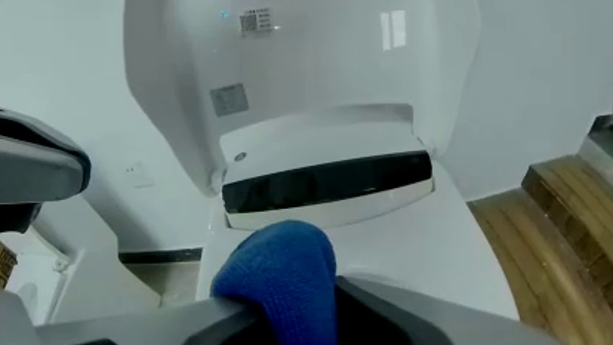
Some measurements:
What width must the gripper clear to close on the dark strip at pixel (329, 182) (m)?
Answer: 0.048m
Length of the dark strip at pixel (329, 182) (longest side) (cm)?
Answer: 29.7cm
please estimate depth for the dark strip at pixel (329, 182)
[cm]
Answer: 29.5cm
